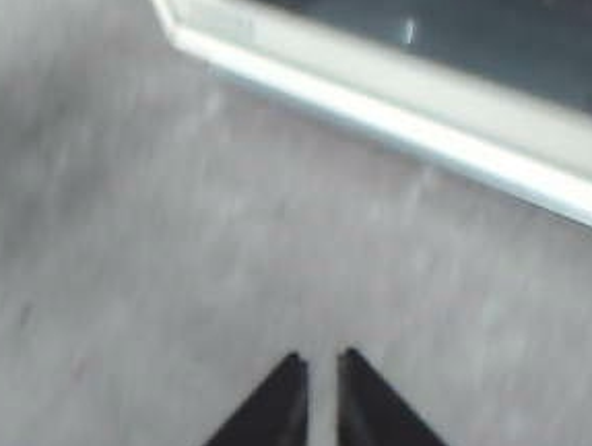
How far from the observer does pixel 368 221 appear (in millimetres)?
403

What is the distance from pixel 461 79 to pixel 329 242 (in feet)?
0.305

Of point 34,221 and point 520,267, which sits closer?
point 520,267

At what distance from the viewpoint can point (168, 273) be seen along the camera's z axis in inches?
16.20

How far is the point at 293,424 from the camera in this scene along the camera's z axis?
0.333ft

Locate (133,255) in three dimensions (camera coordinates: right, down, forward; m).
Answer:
(-0.073, 0.014, 0.421)

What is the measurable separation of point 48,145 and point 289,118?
12.6cm

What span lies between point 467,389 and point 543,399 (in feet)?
0.090

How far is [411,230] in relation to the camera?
39.6cm

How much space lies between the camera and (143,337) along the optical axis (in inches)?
15.51

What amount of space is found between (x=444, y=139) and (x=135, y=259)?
0.484 ft

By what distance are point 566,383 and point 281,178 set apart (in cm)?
15.7

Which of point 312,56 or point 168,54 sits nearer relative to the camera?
point 312,56

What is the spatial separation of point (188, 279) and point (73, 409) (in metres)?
0.070

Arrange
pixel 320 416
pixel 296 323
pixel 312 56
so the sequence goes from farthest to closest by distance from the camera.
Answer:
1. pixel 312 56
2. pixel 296 323
3. pixel 320 416

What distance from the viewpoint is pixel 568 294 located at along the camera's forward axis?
36.2 centimetres

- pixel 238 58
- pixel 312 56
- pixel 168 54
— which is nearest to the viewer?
pixel 312 56

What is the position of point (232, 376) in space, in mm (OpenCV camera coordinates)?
(-25, 61, 374)

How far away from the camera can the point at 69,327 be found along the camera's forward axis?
15.95 inches

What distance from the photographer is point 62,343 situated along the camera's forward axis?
15.80 inches

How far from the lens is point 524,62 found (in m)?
0.423

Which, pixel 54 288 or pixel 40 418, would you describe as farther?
pixel 54 288

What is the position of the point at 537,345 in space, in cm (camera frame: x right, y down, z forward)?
(9.1, 4.6, 35.3)
